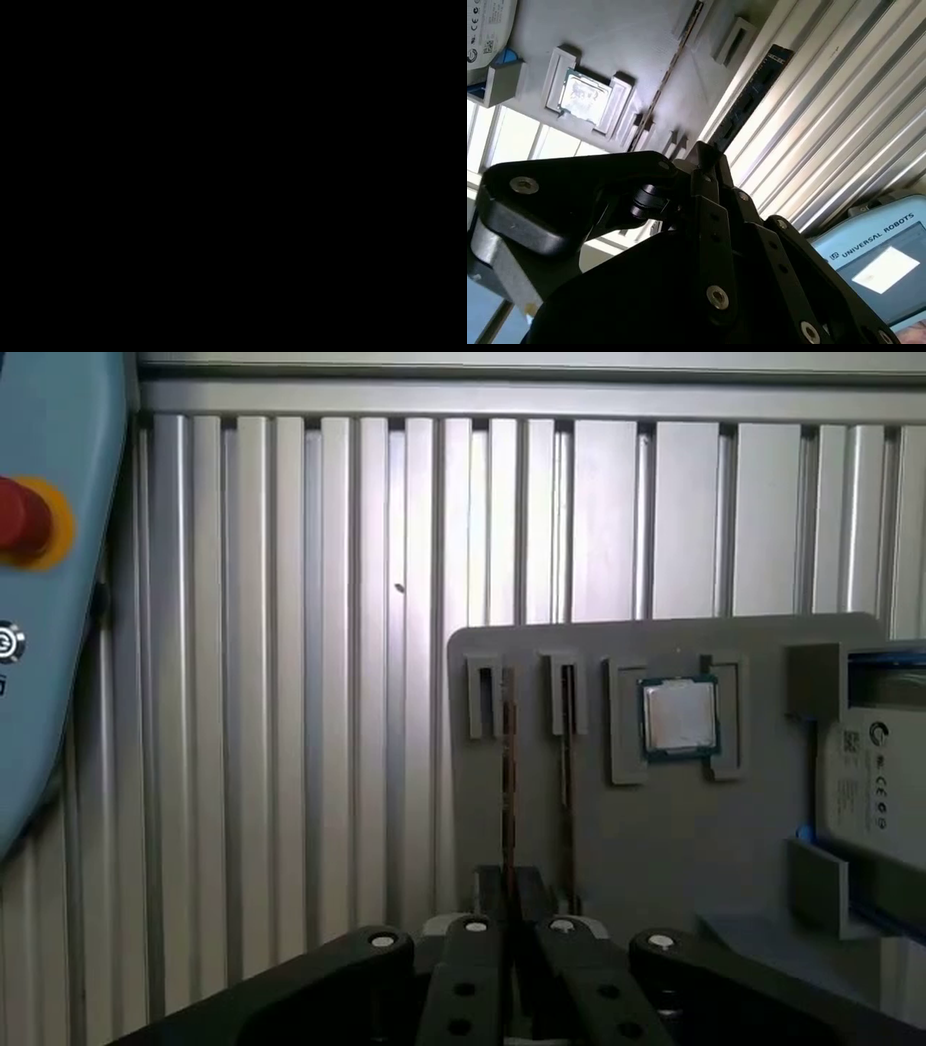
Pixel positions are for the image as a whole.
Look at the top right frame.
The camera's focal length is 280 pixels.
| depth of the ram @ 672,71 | 24cm. |
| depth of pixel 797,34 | 23cm. |
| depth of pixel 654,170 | 10cm. |
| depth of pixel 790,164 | 29cm. |
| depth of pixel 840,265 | 31cm. |
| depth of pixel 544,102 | 24cm. |
